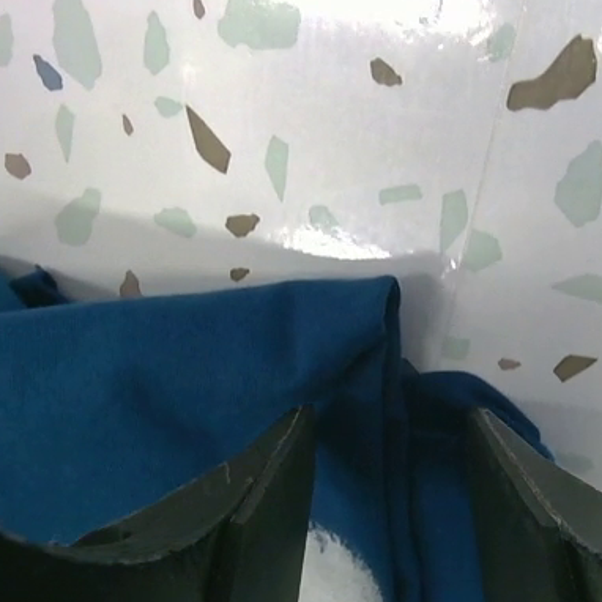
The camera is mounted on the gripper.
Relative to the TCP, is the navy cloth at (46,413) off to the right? No
